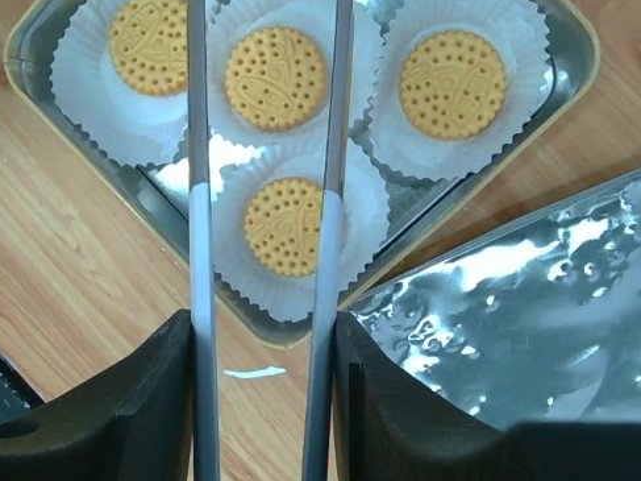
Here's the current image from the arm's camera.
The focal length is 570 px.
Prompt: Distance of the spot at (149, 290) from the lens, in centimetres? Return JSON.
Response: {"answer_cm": 30.4}

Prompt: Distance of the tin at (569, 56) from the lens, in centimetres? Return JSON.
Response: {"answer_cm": 23.9}

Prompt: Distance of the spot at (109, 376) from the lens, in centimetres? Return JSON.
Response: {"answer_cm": 9.5}

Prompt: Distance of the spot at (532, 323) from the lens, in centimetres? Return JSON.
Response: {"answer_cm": 29.1}

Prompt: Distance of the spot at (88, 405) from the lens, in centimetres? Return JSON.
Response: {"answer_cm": 8.2}

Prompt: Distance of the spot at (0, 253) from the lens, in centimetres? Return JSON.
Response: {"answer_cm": 30.7}

